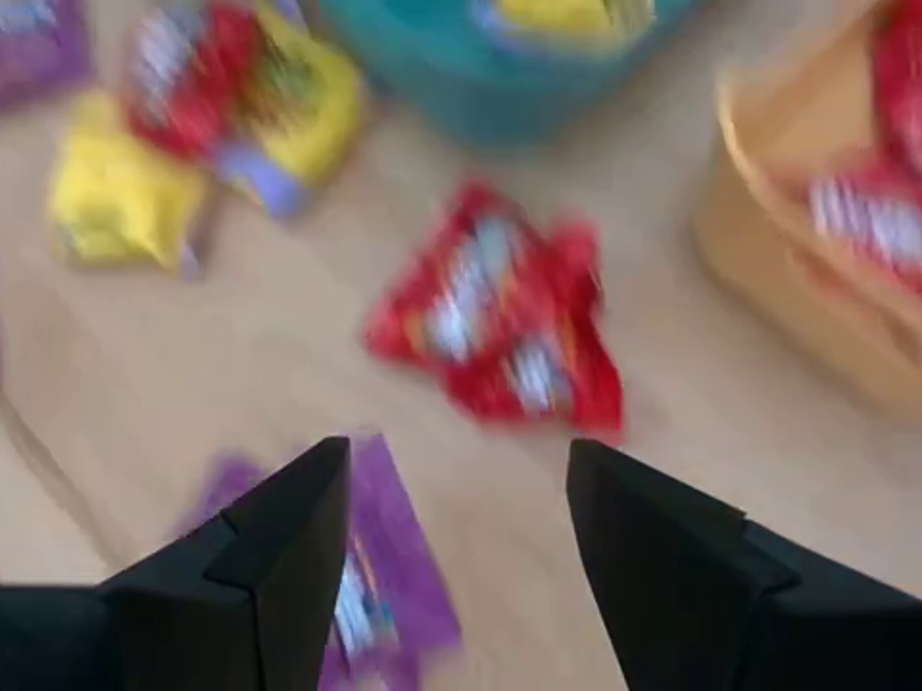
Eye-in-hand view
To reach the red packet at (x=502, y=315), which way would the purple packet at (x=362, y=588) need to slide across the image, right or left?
Right
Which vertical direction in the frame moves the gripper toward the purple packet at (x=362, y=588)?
Down
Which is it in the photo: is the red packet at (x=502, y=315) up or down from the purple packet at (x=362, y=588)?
Up
